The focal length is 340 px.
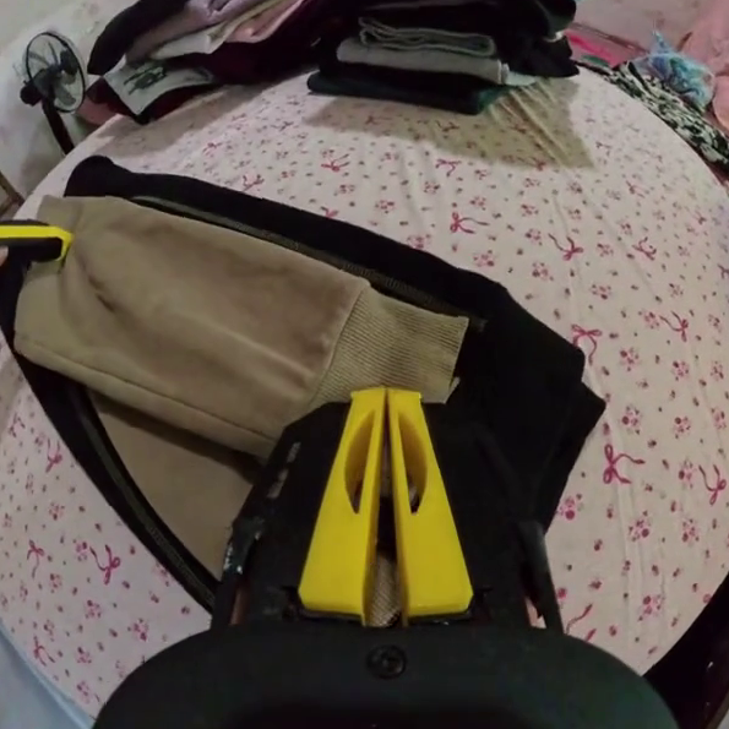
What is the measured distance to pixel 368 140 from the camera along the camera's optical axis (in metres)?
0.32

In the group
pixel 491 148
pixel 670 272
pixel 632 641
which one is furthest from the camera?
pixel 491 148

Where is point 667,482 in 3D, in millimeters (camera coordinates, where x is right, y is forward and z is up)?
(183, 147, -67)

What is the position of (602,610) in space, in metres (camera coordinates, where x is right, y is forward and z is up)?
(0.127, 0.124, -0.129)

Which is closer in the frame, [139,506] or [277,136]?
[139,506]

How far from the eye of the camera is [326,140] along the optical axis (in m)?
0.33

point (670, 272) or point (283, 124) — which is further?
point (283, 124)

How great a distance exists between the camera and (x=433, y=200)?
0.26 m

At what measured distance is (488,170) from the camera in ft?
0.91

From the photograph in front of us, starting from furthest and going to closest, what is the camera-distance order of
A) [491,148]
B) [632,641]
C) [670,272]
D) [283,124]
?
[283,124], [491,148], [670,272], [632,641]

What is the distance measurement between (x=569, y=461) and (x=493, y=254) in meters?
0.15

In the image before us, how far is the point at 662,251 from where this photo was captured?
0.22 metres

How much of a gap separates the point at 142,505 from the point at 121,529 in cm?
4.9

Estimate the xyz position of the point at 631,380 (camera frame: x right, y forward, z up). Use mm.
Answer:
(171, 178, -7)

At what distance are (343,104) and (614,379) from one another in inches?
16.90

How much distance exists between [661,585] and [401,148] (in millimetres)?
409

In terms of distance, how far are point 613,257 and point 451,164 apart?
166mm

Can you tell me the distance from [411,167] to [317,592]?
328mm

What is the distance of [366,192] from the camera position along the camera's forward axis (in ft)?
0.91

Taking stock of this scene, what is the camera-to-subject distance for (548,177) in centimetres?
27.1

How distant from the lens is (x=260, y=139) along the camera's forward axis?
35.0 cm

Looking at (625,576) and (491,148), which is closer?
(625,576)

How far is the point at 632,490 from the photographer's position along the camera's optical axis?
0.15m
